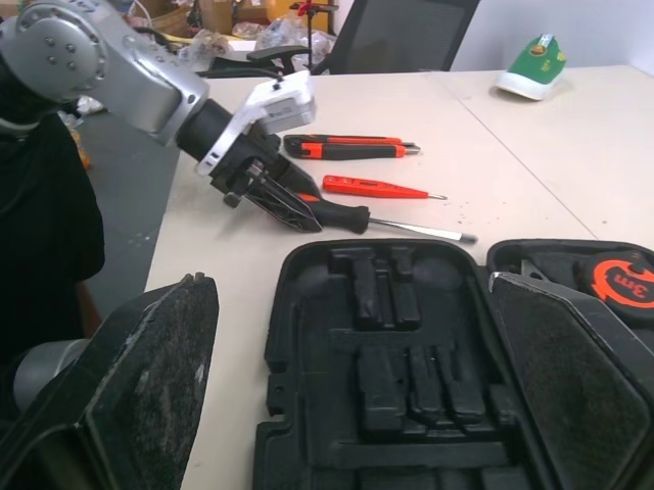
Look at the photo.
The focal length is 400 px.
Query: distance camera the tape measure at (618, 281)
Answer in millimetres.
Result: About 273 mm.
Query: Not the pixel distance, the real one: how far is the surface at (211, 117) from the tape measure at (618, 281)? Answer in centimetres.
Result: Roughly 31.9 cm.
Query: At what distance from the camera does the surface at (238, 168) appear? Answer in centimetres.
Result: About 31.5 cm.
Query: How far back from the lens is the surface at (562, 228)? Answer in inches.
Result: Approximately 14.4 in.
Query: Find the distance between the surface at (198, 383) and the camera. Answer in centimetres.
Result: The surface at (198, 383) sits about 8.3 cm away.
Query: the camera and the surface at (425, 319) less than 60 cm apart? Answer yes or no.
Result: Yes.
